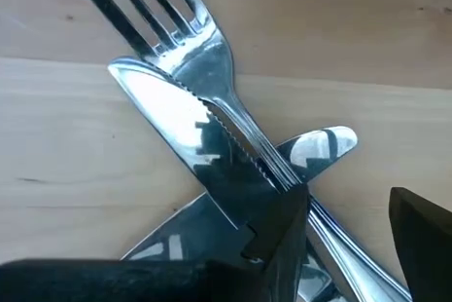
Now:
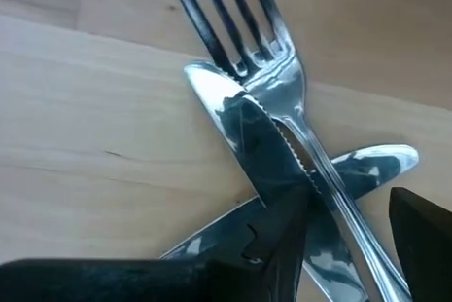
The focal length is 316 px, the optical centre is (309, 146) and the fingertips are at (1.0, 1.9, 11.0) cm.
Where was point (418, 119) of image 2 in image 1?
[352, 98]
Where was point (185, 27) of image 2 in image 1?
[90, 35]
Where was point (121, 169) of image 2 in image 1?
[42, 196]
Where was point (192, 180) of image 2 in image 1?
[124, 195]
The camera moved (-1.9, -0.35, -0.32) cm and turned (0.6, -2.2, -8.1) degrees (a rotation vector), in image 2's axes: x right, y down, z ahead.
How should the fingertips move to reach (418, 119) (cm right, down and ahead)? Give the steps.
Same point in image 1: (352, 98)
Lens distortion: small
Corrected for the turn = (352, 98) rotated by (-0.6, 2.2, 8.1) degrees = (370, 108)
Parallax in x = 370 - 418 = -48 px
Pixels from centre = 370 - 309 = 61 px
Depth = (focal length × move right - pixels from centre × move ahead) / parallax = (316 × (-1.9) - 61 × (-0.32)) / (-48) = (-600.4 - (-19.52)) / (-48) = -580.88 / (-48) = 12.1 cm
Right of the camera = (x - centre x) × depth / focal length = (418 - 309) × 12.1 / 316 = 4.2 cm
Down from the camera = (y - centre y) × depth / focal length = (119 - 146) × 12.1 / 316 = -1.0 cm
From the fingertips = (right, down, depth) - fingertips = (4.2, -1.0, 12.1) - (1.0, 1.9, 11.0) = (3.2, -2.9, 1.1) cm
Between the fingers? no
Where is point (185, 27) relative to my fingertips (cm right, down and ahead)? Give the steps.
Same point in image 1: (90, 35)
Lens distortion: small
Corrected for the turn = (90, 35) rotated by (-0.6, 2.2, 8.1) degrees = (125, 13)
Parallax in x = 125 - 185 = -60 px
Pixels from centre = 125 - 309 = -184 px
Depth = (focal length × move right - pixels from centre × move ahead) / parallax = (316 × (-1.9) - (-184) × (-0.32)) / (-60) = (-600.4 - 58.88) / (-60) = -659.28 / (-60) = 11.0 cm
Right of the camera = (x - centre x) × depth / focal length = (185 - 309) × 11.0 / 316 = -4.3 cm
Down from the camera = (y - centre y) × depth / focal length = (27 - 146) × 11.0 / 316 = -4.1 cm
From the fingertips = (right, down, depth) - fingertips = (-4.3, -4.1, 11.0) - (1.0, 1.9, 11.0) = (-5.3, -6.0, 0.0) cm
Between the fingers? no
